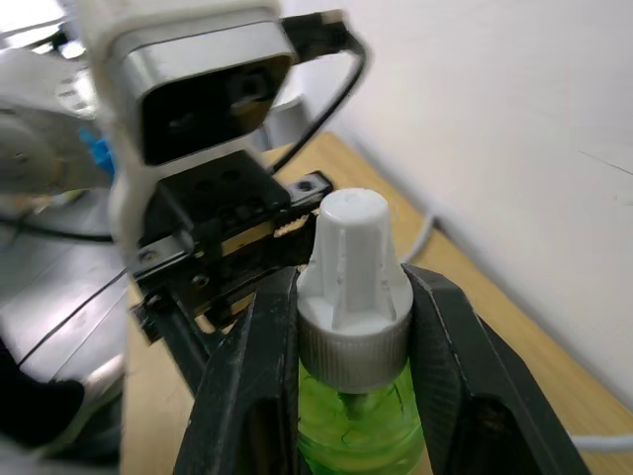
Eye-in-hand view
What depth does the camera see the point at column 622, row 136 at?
7.3 inches
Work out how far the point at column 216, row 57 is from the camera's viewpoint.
3.5 inches
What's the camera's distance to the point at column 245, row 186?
5.3 inches
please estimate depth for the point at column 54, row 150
7.1 inches
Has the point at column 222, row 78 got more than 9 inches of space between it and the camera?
No
